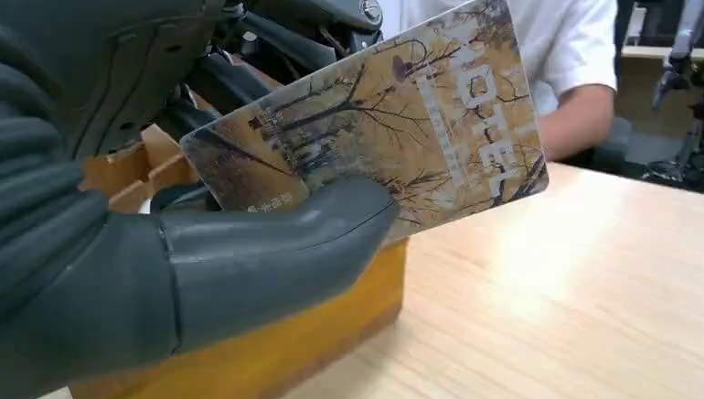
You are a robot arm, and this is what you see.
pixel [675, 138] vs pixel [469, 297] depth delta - 208.2 cm.
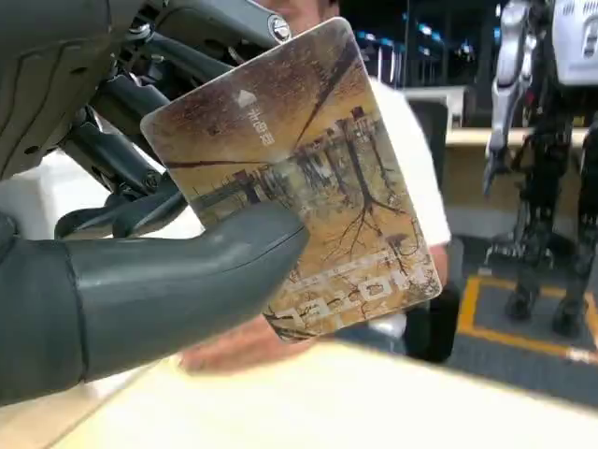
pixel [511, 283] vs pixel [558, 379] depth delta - 71.9 cm.
